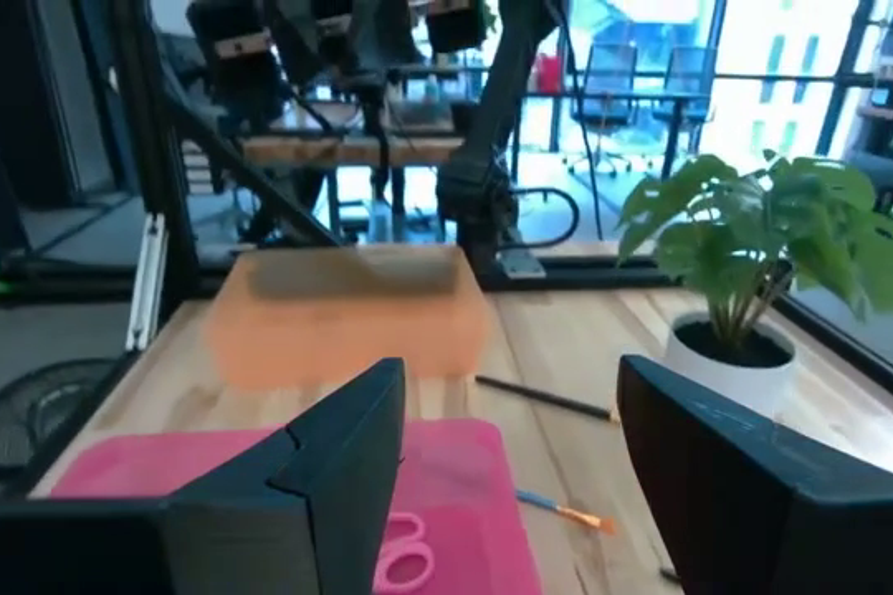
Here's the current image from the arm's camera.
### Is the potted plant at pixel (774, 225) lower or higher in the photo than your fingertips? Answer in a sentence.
In the photo, the potted plant at pixel (774, 225) appears higher than the fingertips.

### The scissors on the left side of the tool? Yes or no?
Yes

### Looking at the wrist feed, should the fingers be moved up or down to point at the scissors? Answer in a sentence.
Move down in the image.

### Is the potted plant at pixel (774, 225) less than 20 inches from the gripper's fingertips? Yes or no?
Yes

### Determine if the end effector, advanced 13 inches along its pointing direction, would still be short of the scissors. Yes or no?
No

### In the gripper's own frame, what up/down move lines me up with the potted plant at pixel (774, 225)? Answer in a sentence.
Move the gripper 1.0 inches down.

